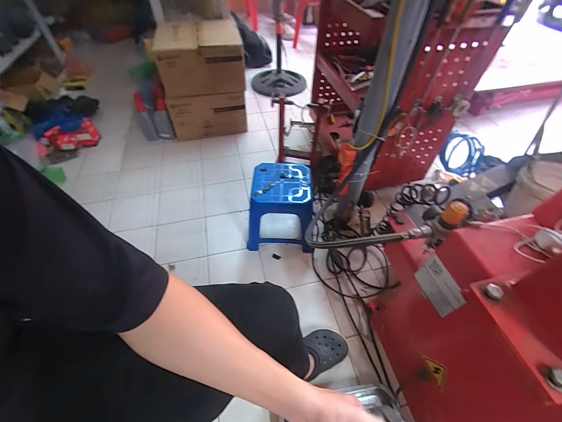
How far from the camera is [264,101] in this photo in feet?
6.015

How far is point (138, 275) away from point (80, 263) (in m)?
0.057

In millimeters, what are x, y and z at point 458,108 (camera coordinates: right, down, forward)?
(616, -356, 914)

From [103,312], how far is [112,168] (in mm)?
1541

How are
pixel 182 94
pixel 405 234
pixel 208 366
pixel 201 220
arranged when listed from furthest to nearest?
pixel 182 94 > pixel 201 220 > pixel 405 234 > pixel 208 366

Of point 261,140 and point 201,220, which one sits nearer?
point 201,220

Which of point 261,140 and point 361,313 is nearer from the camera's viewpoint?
point 361,313

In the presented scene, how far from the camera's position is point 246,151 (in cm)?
153.0

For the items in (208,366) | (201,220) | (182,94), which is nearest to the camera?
(208,366)

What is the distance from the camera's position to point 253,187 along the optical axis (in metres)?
0.942

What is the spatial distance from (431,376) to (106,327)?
2.145 feet

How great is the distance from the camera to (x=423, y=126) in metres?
0.966

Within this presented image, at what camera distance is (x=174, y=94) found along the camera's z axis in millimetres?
1345

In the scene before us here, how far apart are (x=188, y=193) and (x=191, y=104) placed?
463 millimetres

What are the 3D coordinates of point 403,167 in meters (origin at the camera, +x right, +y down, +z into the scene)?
(0.548, -0.193, 1.175)

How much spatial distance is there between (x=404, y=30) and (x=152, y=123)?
1.428m

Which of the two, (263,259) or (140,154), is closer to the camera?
(263,259)

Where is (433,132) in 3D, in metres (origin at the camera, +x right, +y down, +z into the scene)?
(0.593, -0.303, 1.023)

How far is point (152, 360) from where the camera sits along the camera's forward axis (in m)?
0.312

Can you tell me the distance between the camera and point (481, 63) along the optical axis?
82.9 cm

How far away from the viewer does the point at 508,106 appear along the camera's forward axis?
5.761ft

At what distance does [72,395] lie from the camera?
0.290 metres

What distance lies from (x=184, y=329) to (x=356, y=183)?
0.810 metres
